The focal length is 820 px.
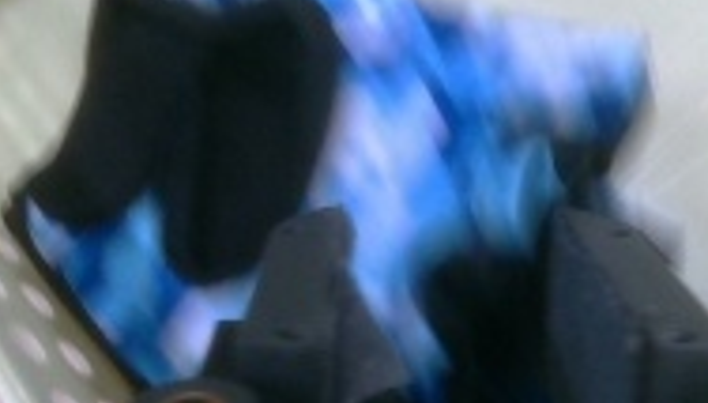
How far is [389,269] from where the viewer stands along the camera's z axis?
0.412 ft

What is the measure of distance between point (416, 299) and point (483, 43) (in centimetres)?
4.9

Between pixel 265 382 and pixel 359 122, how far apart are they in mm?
76

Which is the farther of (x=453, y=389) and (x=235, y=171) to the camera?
(x=235, y=171)

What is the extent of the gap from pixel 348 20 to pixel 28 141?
0.315 ft

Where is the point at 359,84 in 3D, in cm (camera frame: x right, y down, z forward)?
(0.1, -2.0, 14.3)

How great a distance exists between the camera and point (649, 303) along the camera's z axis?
0.255 ft

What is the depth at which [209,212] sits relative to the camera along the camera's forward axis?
15.2 cm

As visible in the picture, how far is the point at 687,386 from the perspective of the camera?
0.230 ft

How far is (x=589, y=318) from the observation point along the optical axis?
0.283ft

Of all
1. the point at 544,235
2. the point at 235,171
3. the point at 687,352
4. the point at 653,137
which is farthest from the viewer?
the point at 653,137

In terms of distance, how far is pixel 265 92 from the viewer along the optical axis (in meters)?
0.150

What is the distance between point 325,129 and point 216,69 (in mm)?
26

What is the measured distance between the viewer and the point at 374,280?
0.126m

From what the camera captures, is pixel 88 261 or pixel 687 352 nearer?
pixel 687 352

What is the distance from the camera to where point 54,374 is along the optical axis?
143 mm

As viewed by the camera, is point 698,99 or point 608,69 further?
point 698,99

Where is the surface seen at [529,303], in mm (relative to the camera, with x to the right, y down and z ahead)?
(24, 14, 113)

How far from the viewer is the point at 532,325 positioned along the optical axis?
4.44 inches

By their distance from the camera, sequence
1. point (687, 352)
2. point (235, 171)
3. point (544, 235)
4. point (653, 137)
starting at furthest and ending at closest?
point (653, 137) → point (235, 171) → point (544, 235) → point (687, 352)

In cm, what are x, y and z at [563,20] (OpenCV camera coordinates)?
(4.8, -4.1, 18.6)

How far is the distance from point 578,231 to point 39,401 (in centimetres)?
9.0
